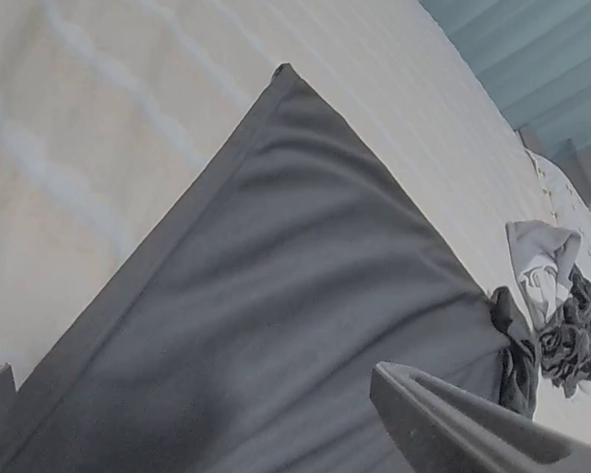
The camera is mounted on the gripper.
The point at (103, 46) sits 18.9 centimeters from the camera.
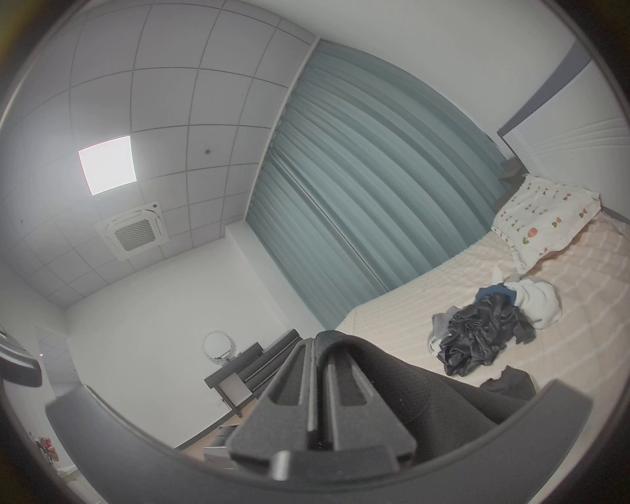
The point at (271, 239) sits 306.3 centimeters from the camera.
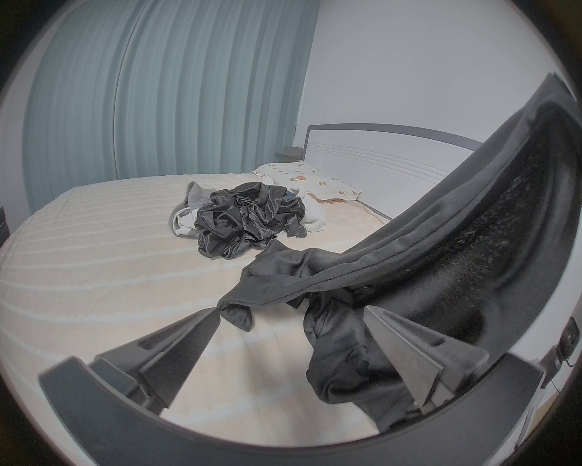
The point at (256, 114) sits 123.6 centimeters from the camera.
